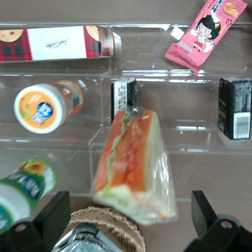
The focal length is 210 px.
What offset, measured in the gripper's frame, separates the fingertips from the pink bars at column 205, row 31?
Options: 9.4 cm to the right; 16.0 cm down; 17.1 cm forward | 9.4 cm to the left; 16.0 cm up; 17.1 cm forward | 9.4 cm to the right; 16.0 cm up; 17.1 cm forward | 9.4 cm to the left; 16.0 cm down; 17.1 cm forward
9.4 cm to the right; 16.0 cm up; 17.1 cm forward
What offset, measured in the gripper's frame, separates the fingertips from the long red plaid box at column 39, row 43?
Options: 12.9 cm to the right; 13.7 cm down; 13.7 cm forward | 12.9 cm to the right; 13.7 cm up; 13.7 cm forward | 12.9 cm to the left; 13.7 cm down; 13.7 cm forward | 12.9 cm to the left; 13.7 cm up; 13.7 cm forward
12.9 cm to the left; 13.7 cm up; 13.7 cm forward
What offset, measured in the gripper's frame, separates the fingertips from the small black cartons at column 235, row 108?
Options: 11.6 cm to the right; 5.4 cm down; 10.6 cm forward | 11.6 cm to the right; 5.4 cm up; 10.6 cm forward | 11.6 cm to the left; 5.4 cm up; 10.6 cm forward | 11.6 cm to the left; 5.4 cm down; 10.6 cm forward
11.6 cm to the right; 5.4 cm up; 10.6 cm forward
Along the line the hand is pointing, how far ahead of the fingertips does the sandwich at column 133, row 166 lie? Use cm.
2.1 cm
